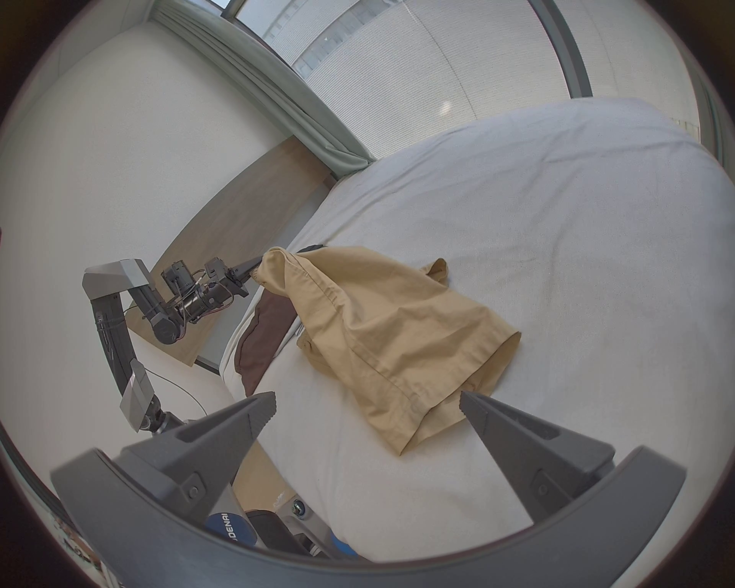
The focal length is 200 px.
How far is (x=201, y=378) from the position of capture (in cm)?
68.6

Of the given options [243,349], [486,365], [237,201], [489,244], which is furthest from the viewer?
[237,201]

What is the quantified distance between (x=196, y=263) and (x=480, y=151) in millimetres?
1227

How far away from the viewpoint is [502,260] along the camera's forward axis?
0.263 m

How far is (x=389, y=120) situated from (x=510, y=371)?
1384mm

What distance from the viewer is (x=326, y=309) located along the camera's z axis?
11.66 inches

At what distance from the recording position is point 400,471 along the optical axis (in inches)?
7.39

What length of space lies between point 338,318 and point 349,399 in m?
0.136

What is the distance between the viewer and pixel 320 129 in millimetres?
993

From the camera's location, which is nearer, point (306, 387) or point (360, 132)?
point (306, 387)

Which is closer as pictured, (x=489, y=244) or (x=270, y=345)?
(x=489, y=244)

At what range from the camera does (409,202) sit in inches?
21.09

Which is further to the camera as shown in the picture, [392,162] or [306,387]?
[392,162]

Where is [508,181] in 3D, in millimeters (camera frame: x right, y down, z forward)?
(314, -248, 344)

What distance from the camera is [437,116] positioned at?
0.859 meters

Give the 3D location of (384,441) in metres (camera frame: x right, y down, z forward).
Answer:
(0.024, 0.194, 0.223)

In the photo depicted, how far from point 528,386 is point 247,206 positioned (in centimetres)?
126.0

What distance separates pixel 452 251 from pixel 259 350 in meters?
0.553

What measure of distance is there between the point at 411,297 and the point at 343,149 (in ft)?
4.112

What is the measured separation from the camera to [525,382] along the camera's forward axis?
166 mm

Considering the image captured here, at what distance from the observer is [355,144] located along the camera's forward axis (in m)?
1.068

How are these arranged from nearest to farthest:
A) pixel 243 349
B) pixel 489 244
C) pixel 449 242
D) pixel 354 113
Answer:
pixel 489 244
pixel 449 242
pixel 243 349
pixel 354 113

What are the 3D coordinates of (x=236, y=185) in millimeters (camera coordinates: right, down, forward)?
(-709, -594, 879)
